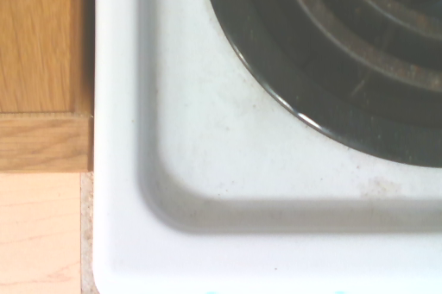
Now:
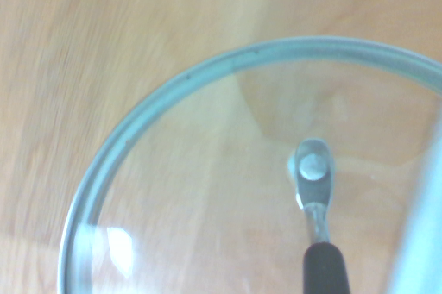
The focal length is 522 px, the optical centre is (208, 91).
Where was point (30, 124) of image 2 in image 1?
out of view
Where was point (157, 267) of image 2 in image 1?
out of view
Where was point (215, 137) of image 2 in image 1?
out of view
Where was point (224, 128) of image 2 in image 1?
out of view
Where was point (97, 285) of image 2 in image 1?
out of view
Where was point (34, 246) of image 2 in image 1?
out of view
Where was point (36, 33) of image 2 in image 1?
out of view
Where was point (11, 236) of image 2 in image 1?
out of view
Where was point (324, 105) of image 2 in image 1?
out of view
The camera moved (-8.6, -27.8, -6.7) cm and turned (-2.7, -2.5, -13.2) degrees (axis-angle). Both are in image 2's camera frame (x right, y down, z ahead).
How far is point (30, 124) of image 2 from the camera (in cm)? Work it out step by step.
Same point in image 1: out of view, so can't triangulate
Estimated depth ≈ 27.4 cm
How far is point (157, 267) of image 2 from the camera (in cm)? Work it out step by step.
Same point in image 1: out of view, so can't triangulate
Estimated depth ≈ 27.0 cm
